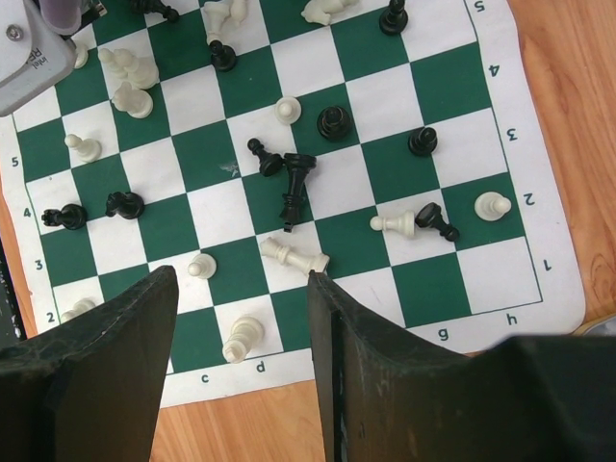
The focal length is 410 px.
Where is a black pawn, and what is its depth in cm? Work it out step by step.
Position in the image: (429, 218)
Edge pixels: (422, 209), (454, 241)
Apparent size = √((454 - 422)² + (241 - 209)²) = 45 px
Real size ≈ 2.5 cm
Depth = focal length · real size / apparent size = 410 · 2.5 / 45 = 22.8 cm
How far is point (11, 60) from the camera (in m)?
0.145
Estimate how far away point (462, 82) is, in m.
0.231
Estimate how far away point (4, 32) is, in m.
0.140
